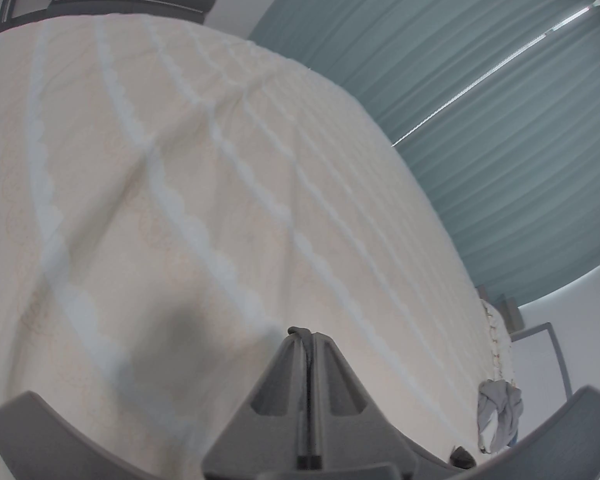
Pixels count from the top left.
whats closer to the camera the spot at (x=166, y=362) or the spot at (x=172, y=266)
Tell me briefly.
The spot at (x=166, y=362) is nearer the lens.

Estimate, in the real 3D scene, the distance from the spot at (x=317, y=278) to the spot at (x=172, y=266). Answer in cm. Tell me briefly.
approx 11.4 centimeters

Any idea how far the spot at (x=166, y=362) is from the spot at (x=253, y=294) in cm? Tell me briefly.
Close to 6.5 centimeters.

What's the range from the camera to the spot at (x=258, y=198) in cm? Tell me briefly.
Estimated at 16.9 centimeters.

